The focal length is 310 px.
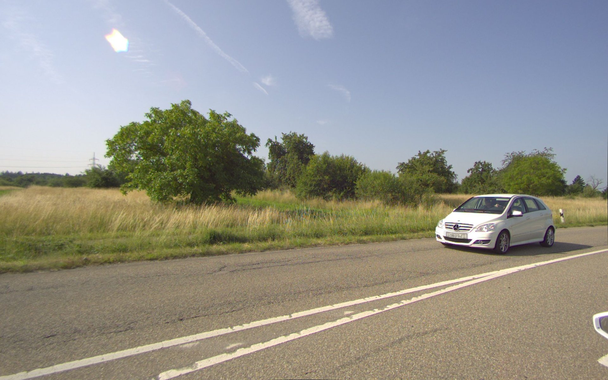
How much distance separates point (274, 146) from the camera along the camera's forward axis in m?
54.6

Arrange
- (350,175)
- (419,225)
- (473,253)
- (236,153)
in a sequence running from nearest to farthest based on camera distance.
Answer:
1. (473,253)
2. (419,225)
3. (236,153)
4. (350,175)

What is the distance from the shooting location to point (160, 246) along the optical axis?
8.58 metres

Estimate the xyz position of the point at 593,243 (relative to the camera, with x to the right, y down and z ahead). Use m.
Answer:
(9.18, 1.58, 9.97)

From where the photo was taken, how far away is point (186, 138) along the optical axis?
61.8 feet

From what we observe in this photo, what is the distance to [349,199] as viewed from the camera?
3372 centimetres

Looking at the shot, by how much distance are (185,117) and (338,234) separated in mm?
15205

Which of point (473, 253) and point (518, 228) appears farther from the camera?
point (518, 228)

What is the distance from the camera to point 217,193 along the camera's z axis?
24.0 metres

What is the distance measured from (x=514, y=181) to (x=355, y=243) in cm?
5747

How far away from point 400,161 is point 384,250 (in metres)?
50.9

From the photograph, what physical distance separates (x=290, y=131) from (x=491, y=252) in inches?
1774

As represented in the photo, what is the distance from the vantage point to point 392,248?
8.38m

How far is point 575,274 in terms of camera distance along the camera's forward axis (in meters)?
5.95

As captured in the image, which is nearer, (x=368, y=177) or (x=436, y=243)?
(x=436, y=243)

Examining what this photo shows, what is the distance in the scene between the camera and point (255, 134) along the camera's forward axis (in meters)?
24.0

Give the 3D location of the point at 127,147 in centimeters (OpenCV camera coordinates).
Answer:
(-1166, -280, 2031)

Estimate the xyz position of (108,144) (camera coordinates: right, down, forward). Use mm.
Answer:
(-12220, -2831, 19230)

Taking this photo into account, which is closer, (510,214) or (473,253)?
(473,253)

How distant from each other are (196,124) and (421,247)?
16.7 meters

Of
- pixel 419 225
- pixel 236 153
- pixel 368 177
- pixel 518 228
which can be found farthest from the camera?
pixel 368 177

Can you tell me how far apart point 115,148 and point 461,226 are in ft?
63.9

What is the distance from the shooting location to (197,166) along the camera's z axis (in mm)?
20765
